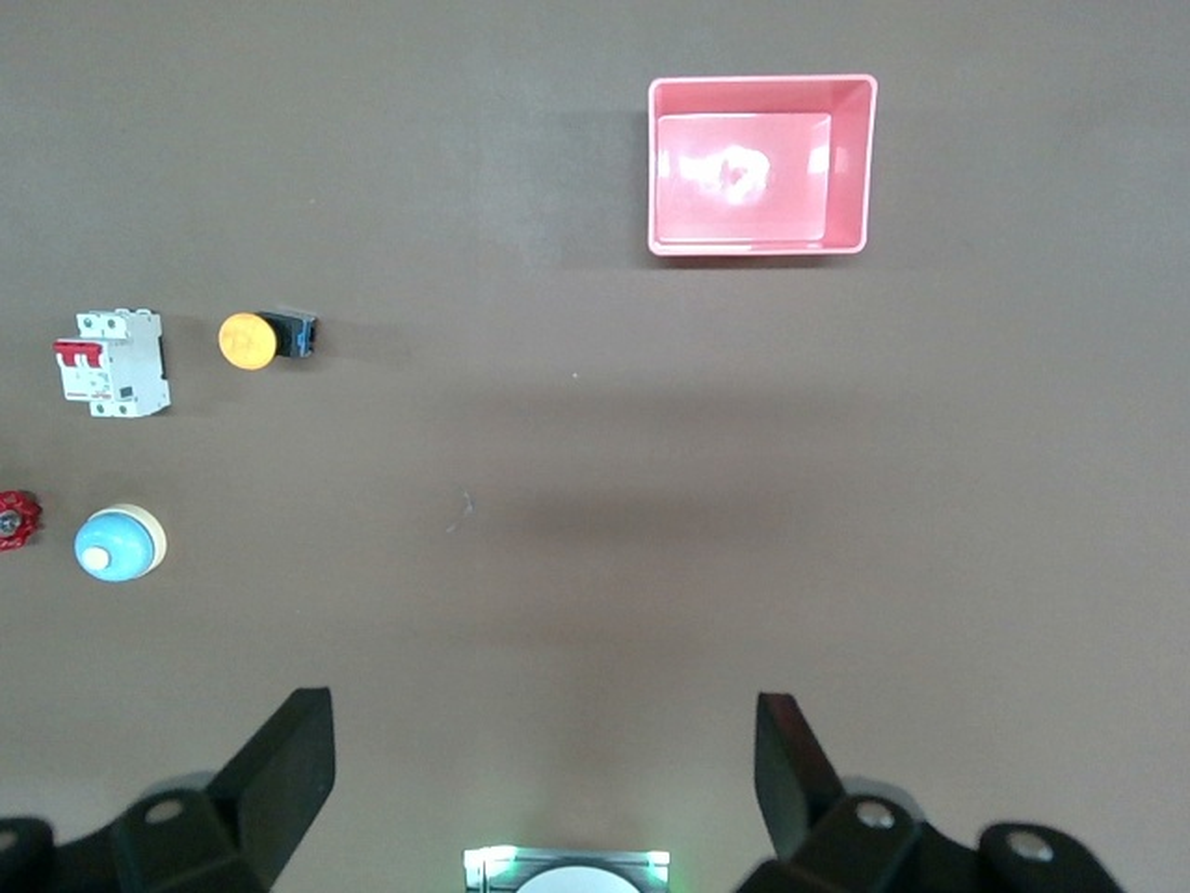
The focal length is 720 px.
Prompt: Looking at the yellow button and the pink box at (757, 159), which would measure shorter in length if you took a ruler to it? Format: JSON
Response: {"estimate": "yellow button"}

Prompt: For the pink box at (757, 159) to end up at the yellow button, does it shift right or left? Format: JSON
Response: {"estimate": "left"}

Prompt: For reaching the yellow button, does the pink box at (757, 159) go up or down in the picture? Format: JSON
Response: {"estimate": "down"}

